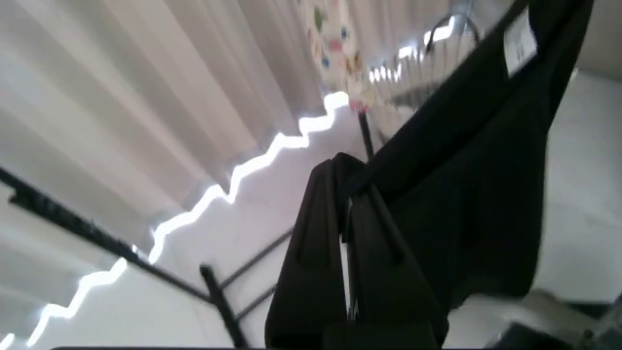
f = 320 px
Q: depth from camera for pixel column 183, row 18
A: 97.5 centimeters
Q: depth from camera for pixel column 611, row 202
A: 96.7 centimeters
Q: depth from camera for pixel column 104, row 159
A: 107.7 centimeters
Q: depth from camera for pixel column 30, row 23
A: 79.5 centimeters
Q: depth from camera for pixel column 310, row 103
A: 139.4 centimeters
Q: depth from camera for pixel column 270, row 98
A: 128.4 centimeters
